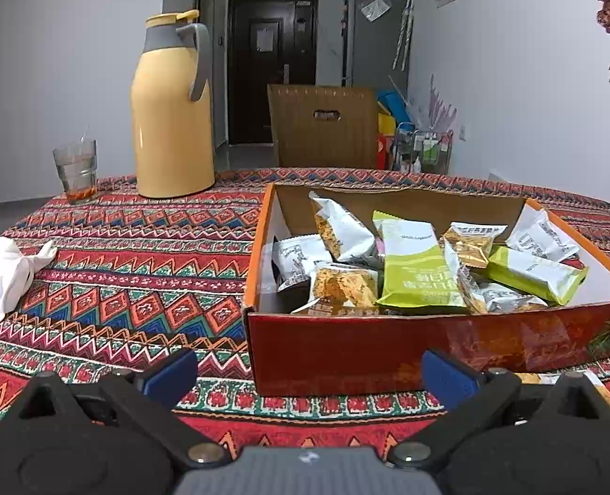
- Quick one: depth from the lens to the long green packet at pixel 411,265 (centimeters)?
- About 22.0cm
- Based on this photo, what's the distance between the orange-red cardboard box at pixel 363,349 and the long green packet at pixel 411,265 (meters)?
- About 0.066m
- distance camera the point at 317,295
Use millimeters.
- About 203mm
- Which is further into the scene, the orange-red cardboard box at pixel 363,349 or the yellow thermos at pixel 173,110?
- The yellow thermos
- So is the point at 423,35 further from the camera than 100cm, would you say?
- Yep
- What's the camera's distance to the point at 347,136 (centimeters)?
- About 118.7cm
